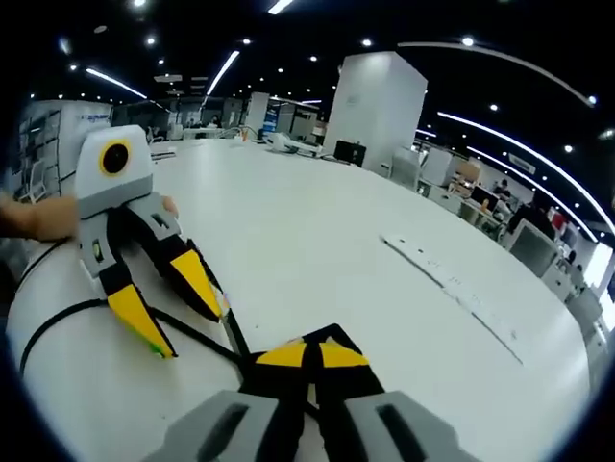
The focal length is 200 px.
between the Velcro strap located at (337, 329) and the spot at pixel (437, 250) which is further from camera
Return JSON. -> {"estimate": "spot at pixel (437, 250)"}
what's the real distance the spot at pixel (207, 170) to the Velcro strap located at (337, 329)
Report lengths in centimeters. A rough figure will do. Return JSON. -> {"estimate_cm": 47}
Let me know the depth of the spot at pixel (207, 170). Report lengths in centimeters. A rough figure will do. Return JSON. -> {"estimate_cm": 43}
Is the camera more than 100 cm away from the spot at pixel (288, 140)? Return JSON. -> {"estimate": false}
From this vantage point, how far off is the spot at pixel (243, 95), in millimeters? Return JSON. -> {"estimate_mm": 4521}
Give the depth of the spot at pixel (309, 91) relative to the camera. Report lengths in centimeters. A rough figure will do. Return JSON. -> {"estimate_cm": 432}
